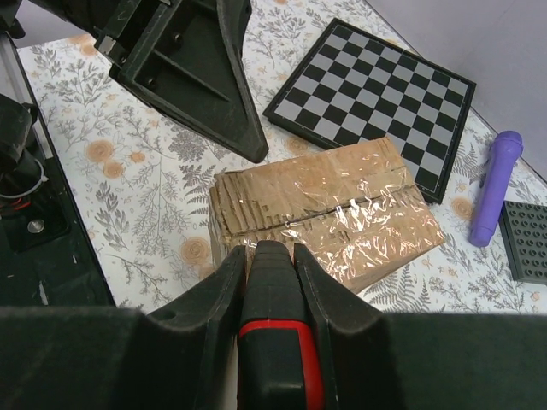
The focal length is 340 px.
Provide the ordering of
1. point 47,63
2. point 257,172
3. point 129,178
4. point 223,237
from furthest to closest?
point 47,63
point 129,178
point 257,172
point 223,237

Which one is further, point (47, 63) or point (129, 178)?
point (47, 63)

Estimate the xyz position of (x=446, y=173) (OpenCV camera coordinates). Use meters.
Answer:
(0.281, -0.057, 0.543)

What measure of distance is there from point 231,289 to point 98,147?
490 millimetres

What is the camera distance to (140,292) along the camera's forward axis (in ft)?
1.365

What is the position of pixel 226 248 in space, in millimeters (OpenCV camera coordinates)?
(-33, 27, 235)

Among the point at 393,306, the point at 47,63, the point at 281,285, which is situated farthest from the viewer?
the point at 47,63

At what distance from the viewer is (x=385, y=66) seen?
2.109 ft

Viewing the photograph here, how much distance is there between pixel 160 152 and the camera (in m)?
0.510

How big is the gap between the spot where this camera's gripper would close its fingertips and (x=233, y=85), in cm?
10.3

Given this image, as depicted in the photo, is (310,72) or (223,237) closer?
(223,237)

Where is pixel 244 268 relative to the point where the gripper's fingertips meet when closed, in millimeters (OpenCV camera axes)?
(-9, 3, -25)

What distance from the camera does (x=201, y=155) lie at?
51.8 centimetres

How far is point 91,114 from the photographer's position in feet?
1.717

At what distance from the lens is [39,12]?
0.566m

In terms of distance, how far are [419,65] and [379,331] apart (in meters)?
0.741

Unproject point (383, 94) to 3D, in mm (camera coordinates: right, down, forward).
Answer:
(199, -207, 606)

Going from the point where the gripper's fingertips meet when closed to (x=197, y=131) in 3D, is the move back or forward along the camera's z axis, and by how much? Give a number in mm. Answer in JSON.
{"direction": "forward", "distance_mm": 66}

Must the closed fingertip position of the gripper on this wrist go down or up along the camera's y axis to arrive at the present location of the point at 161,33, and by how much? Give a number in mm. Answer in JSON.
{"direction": "up", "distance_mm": 115}

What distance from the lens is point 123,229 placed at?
449 millimetres

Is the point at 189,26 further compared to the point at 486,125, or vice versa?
the point at 486,125

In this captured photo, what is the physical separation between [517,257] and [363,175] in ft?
1.233

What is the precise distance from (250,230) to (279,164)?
0.205ft

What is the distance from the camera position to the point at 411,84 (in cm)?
62.9

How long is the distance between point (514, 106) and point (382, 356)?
74.9 cm

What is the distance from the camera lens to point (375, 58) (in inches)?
25.55

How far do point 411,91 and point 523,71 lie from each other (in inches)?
7.32
